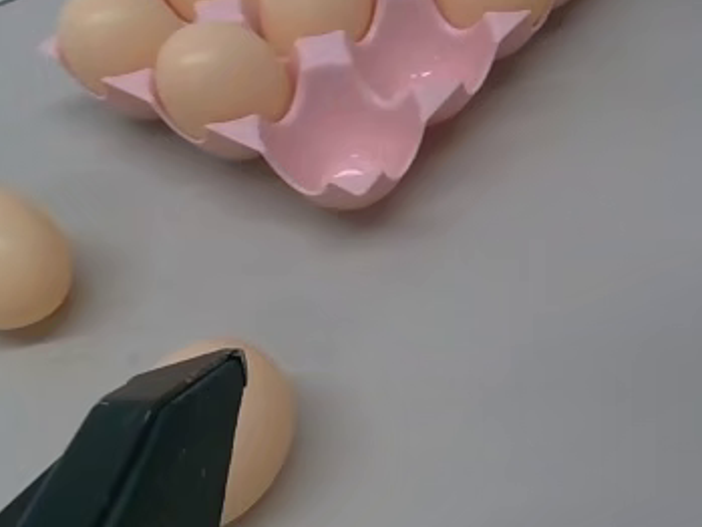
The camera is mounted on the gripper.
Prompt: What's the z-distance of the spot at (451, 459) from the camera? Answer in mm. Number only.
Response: 191

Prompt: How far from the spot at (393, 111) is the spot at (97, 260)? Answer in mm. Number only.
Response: 102

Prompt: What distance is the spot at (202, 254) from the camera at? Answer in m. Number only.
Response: 0.249

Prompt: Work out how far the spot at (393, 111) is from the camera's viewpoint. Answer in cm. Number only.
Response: 25.7

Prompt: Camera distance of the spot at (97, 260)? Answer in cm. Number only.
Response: 25.1

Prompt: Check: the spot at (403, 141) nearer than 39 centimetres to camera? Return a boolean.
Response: true

